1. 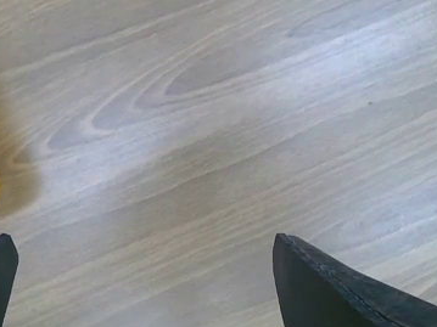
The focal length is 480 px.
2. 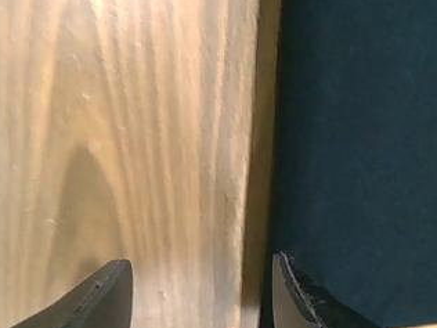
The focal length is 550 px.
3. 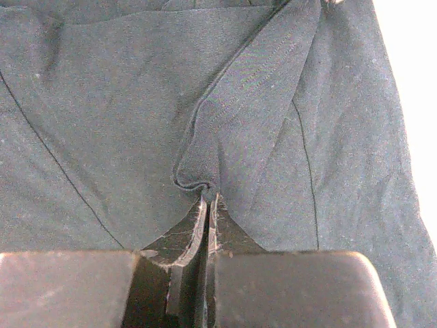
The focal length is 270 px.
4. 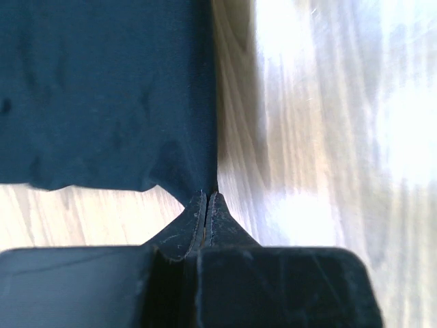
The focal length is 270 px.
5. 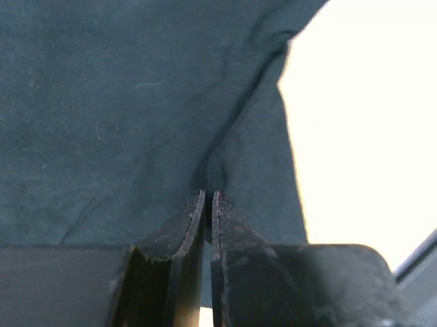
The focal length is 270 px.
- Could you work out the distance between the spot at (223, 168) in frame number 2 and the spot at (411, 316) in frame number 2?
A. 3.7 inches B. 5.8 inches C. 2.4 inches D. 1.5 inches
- A
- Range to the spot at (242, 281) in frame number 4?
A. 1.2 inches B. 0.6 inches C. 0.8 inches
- A
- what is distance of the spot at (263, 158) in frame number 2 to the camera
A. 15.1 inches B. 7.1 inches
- B
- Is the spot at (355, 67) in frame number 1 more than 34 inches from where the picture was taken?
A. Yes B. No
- B
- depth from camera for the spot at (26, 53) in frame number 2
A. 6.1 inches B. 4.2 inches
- A
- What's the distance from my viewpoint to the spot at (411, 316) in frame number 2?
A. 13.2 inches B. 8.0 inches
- B
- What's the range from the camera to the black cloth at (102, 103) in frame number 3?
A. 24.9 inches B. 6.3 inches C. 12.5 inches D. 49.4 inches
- B
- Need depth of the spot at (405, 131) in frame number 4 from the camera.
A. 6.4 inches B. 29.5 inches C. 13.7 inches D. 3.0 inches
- A
